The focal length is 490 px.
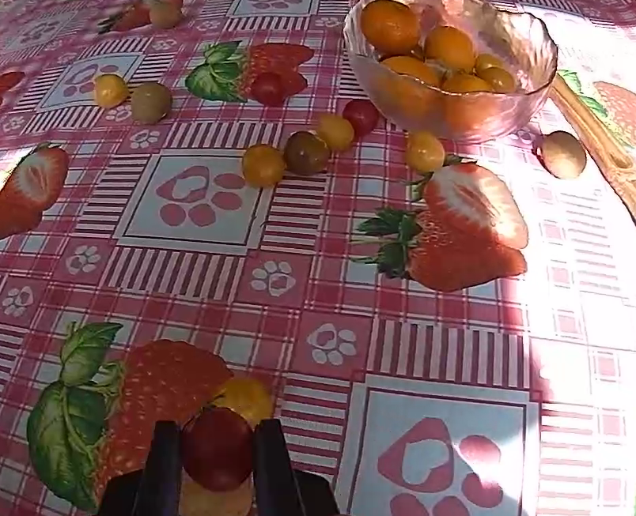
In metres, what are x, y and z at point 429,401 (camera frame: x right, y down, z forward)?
(0.044, 0.052, 0.175)

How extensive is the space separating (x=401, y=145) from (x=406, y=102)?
1.22 inches

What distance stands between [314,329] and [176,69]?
231mm

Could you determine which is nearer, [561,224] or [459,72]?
[561,224]

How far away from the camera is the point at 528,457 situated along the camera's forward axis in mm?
159

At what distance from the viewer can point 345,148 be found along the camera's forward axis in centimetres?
25.0

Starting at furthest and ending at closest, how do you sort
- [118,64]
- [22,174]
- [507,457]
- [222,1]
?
[222,1]
[118,64]
[22,174]
[507,457]

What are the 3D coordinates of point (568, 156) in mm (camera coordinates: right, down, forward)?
(133, -55, 228)

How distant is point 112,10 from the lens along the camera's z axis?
41.0 cm

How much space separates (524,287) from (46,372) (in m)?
0.21

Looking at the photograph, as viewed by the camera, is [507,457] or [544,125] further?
[544,125]

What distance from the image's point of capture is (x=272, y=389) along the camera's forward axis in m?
0.18

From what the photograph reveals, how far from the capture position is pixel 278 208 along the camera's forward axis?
23.4cm

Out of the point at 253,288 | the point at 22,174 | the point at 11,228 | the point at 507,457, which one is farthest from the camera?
the point at 22,174

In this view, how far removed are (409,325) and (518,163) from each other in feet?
0.40

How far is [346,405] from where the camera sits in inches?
6.88

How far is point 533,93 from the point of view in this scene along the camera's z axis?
21.4cm

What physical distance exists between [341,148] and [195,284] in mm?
103

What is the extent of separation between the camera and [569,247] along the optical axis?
216mm

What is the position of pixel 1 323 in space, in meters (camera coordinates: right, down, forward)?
(-0.154, 0.030, 0.200)

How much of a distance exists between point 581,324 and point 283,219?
0.15m

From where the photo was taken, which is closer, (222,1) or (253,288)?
(253,288)

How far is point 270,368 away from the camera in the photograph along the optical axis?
18.4 cm
